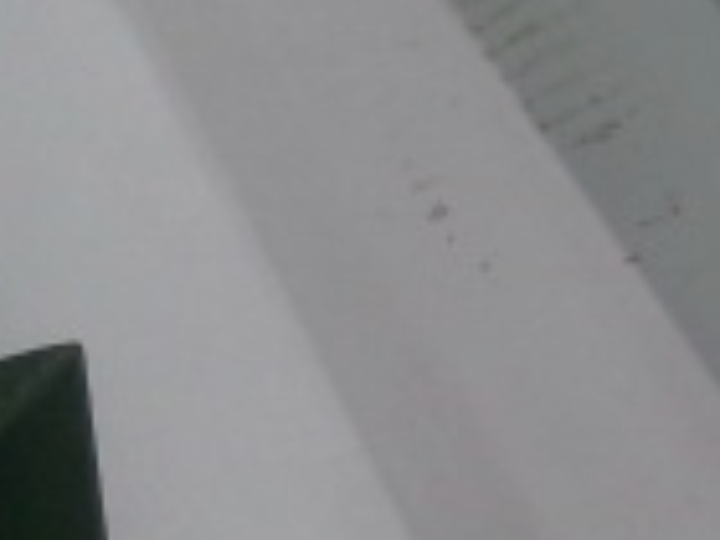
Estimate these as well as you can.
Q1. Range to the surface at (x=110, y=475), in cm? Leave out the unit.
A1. 27

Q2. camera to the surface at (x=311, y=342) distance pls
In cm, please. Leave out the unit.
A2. 28

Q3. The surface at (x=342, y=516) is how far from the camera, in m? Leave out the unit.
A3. 0.26

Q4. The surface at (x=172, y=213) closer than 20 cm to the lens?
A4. No.

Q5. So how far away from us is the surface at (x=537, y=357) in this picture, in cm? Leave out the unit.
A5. 27

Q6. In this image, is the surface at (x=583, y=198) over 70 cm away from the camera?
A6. No.

